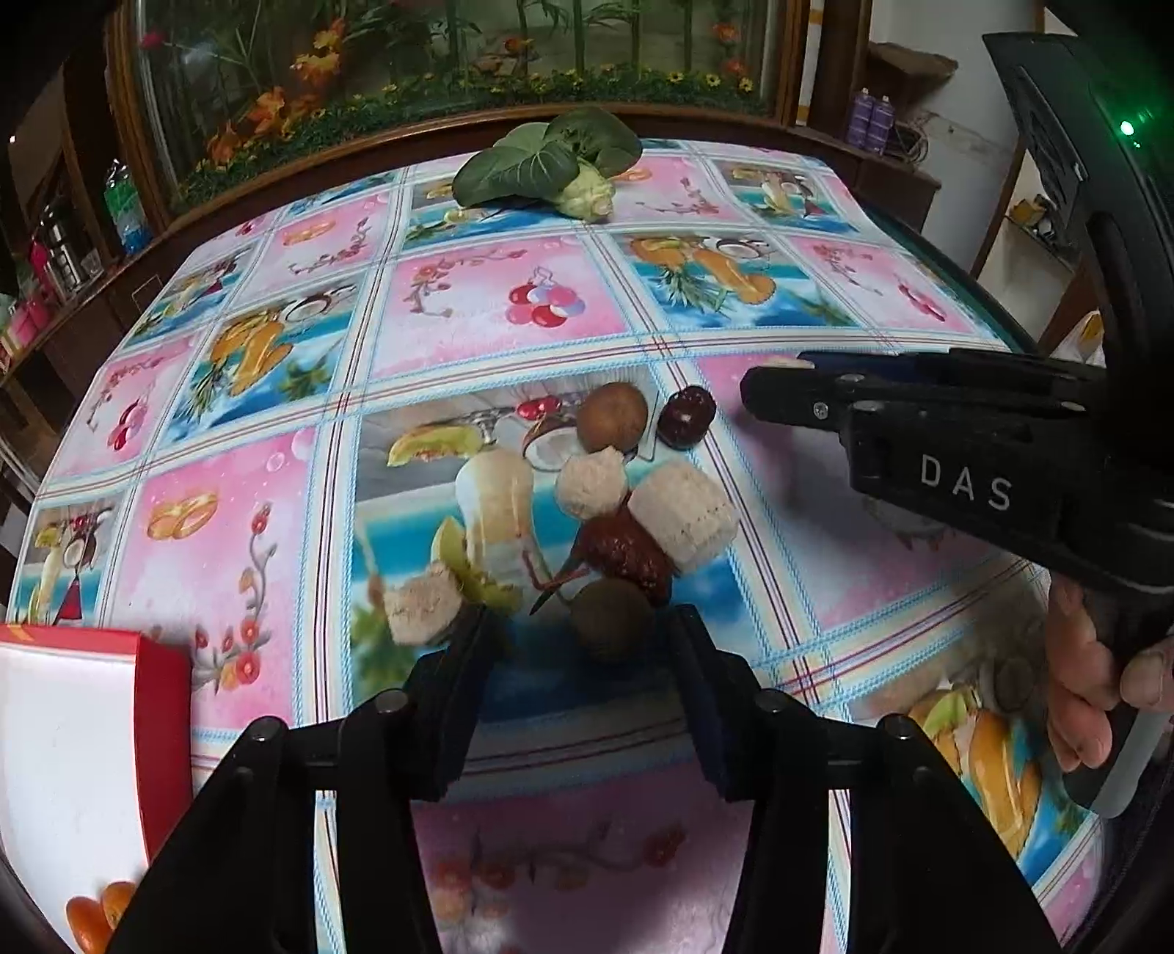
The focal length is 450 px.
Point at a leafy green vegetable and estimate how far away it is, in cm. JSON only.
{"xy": [547, 165], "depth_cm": 25.0}
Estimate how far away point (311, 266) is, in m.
0.27
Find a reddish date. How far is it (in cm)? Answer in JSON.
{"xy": [624, 550], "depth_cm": 12.3}
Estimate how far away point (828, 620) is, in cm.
12.4
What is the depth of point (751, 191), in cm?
33.3
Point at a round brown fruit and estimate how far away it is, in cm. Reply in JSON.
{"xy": [610, 619], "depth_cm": 11.0}
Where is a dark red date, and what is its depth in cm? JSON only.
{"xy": [684, 416], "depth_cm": 15.1}
